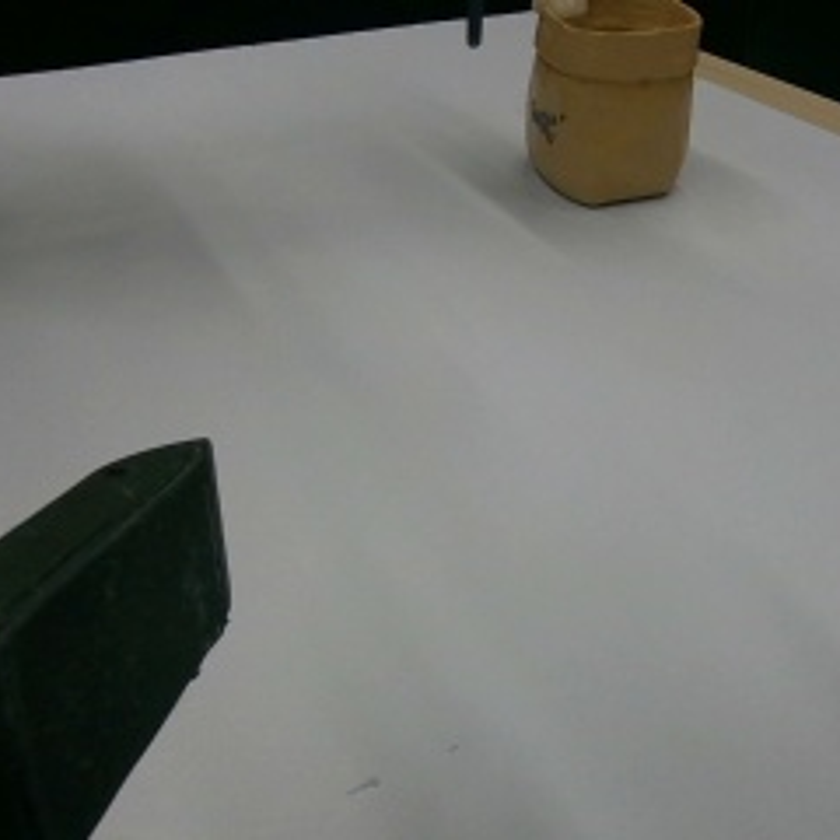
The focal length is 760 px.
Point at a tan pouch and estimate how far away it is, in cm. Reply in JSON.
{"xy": [617, 54], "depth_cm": 30.9}
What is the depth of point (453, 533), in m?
0.203
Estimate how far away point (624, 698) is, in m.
0.168
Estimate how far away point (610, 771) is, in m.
0.155
